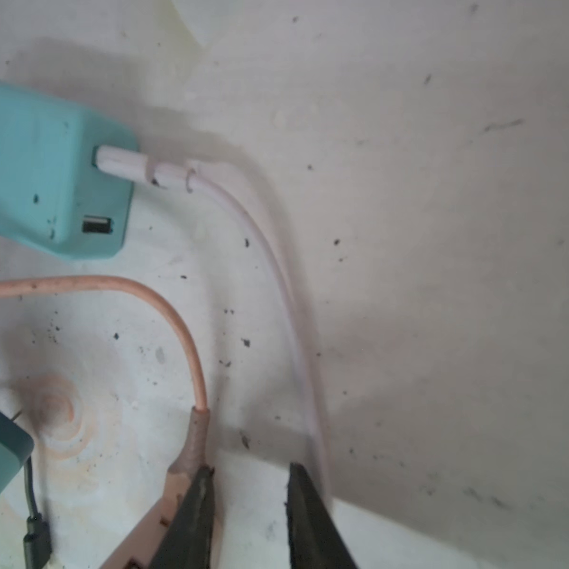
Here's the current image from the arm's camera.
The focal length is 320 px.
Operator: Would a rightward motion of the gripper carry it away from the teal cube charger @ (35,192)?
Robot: yes
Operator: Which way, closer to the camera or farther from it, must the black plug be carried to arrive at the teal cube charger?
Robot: closer
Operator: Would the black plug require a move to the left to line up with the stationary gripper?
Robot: no
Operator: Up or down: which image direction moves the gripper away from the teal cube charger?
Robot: down
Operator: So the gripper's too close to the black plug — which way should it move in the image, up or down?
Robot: up
